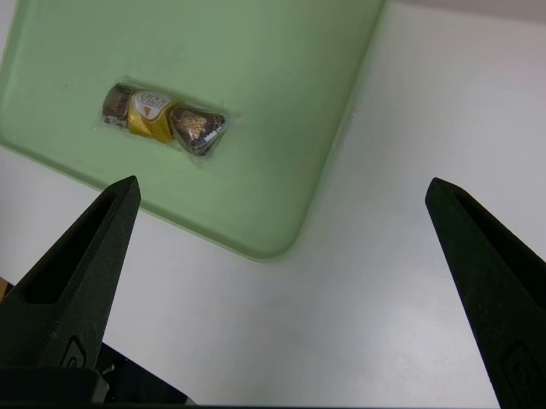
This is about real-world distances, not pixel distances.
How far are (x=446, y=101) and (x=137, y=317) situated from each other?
322 mm

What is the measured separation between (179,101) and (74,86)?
148mm

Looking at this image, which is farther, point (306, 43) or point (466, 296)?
point (306, 43)

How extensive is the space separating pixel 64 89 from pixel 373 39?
30.9cm

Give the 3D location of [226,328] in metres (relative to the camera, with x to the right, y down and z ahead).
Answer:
(-0.041, 0.108, 0.324)

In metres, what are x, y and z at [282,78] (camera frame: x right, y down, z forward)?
(0.007, -0.106, 0.316)

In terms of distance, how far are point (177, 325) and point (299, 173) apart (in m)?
0.176

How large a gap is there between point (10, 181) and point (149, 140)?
7.40 inches

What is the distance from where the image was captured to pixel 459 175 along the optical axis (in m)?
0.278

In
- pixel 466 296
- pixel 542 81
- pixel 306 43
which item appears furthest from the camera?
pixel 306 43

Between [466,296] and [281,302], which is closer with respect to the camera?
[466,296]

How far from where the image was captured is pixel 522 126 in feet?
0.880

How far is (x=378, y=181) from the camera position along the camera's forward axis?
0.293 meters

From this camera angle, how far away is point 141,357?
1.141 feet

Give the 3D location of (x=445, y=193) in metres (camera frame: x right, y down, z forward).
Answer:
(0.049, -0.003, 0.111)

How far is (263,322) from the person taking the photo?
1.035 ft

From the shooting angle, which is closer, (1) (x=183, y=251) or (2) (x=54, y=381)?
(2) (x=54, y=381)

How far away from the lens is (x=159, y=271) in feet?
1.132

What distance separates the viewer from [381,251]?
0.291m

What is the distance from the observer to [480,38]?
27.7cm

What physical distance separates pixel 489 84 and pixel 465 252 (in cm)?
22.6

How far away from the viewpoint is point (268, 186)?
31.7 cm

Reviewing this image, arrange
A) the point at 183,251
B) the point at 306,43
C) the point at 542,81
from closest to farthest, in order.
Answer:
the point at 542,81 → the point at 306,43 → the point at 183,251
